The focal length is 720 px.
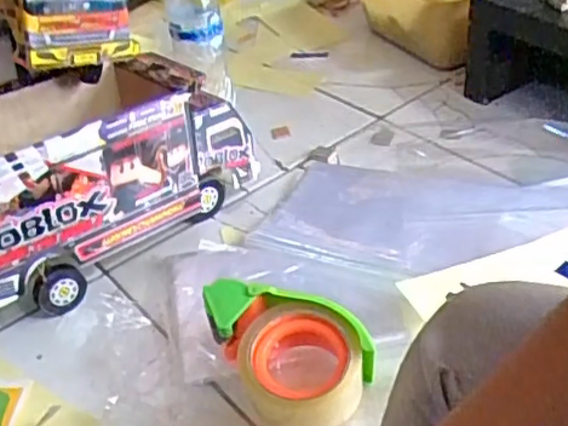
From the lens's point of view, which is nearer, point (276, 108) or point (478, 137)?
point (478, 137)

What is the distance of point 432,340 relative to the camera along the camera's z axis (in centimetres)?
38.5

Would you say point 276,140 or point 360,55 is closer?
point 276,140

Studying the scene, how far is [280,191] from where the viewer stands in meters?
0.813

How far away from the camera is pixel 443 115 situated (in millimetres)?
882

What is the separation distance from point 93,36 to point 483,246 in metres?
0.407

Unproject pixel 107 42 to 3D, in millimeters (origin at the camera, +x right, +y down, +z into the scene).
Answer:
(-159, -153, 648)

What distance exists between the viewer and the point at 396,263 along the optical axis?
2.199 ft

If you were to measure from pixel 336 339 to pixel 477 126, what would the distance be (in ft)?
1.273

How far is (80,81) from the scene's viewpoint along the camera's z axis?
0.699m

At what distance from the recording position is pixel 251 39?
3.827 ft

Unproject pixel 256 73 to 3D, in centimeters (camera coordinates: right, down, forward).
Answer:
(-4.1, -20.6, 106.4)

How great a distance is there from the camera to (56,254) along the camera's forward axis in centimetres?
64.6

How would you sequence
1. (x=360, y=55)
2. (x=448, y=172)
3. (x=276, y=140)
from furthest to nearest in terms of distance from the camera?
(x=360, y=55) > (x=276, y=140) > (x=448, y=172)

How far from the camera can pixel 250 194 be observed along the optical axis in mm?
807

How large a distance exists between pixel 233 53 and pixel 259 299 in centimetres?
60.7

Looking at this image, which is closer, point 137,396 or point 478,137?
point 137,396

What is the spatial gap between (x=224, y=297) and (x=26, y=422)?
19.8 cm

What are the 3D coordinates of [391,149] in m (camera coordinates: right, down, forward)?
(0.126, -0.075, 0.854)

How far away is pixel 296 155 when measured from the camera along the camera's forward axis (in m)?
0.868

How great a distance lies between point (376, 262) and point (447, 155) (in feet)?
0.705

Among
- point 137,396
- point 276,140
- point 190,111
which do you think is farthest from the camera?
point 276,140

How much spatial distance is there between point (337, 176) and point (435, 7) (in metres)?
0.253
